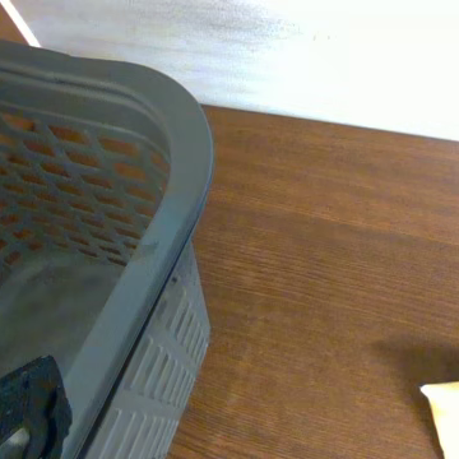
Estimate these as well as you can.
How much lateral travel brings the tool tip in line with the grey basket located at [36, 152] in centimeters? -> 16.6 cm to the left.
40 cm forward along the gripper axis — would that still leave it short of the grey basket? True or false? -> False.
